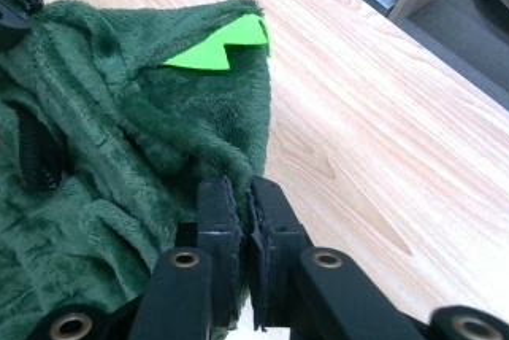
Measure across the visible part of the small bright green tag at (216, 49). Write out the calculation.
Real span ≈ 1.2 cm
Opposite edges: (210, 35), (225, 68)
Span in pixels = √((225 − 210)² + (68 − 35)²) = 36 px
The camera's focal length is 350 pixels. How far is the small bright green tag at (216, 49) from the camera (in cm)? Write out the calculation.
Distance from the camera = focal length × real span ÷ span in pixels = 350 × 1.2 ÷ 36 = 11.7 cm
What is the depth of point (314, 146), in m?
0.264
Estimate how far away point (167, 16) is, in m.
0.132
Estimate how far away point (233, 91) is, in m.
0.110
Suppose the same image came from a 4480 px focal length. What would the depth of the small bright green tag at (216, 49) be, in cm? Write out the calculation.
Distance from the camera = focal length × real span ÷ span in pixels = 4480 × 1.2 ÷ 36 = 149.3 cm
